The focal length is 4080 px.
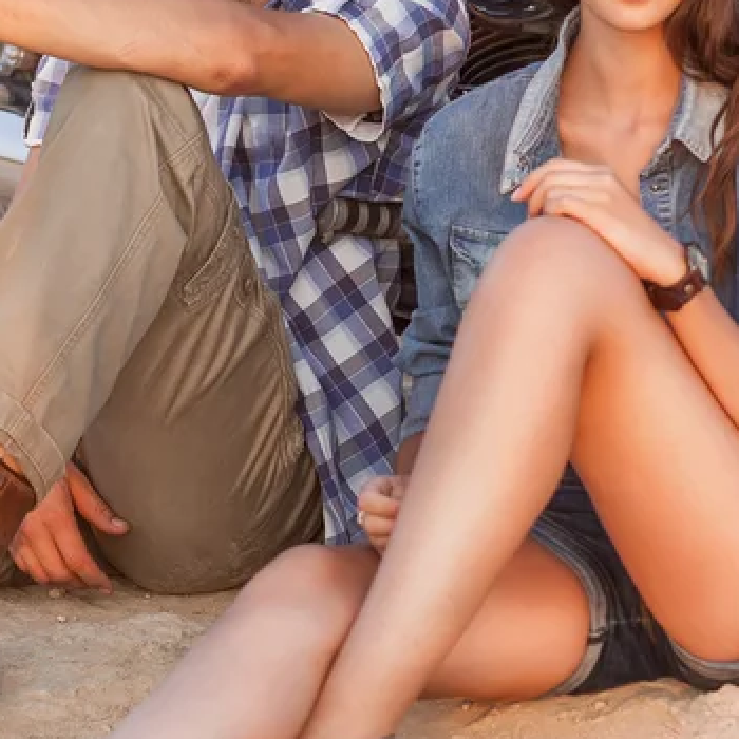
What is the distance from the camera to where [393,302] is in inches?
205

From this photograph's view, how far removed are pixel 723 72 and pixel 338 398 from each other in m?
0.94

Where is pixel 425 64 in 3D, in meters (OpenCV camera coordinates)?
(0.07, -0.36, 4.86)

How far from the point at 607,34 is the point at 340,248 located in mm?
845

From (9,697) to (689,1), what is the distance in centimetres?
113

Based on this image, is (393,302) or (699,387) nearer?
(699,387)

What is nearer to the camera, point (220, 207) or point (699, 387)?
point (699, 387)

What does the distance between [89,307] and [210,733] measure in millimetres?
716

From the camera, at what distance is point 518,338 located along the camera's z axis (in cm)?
364

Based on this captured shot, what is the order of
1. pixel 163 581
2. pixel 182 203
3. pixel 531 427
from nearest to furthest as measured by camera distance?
pixel 531 427 → pixel 182 203 → pixel 163 581

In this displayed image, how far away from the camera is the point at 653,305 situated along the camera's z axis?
3.77 meters

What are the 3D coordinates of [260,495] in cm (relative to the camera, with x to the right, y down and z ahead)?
(-13, 15, 486)

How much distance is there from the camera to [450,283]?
4493 millimetres

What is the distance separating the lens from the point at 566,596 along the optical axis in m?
4.07

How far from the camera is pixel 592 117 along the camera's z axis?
14.3ft

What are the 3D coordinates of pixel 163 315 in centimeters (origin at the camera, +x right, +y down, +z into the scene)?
(-23, -6, 451)

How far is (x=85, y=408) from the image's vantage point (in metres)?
4.15

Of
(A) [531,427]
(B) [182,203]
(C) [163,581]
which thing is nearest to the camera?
(A) [531,427]

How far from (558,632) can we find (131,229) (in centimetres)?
61

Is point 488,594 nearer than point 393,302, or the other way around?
point 488,594

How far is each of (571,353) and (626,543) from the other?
301 mm

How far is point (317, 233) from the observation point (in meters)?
5.07

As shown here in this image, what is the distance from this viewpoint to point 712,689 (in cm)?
422
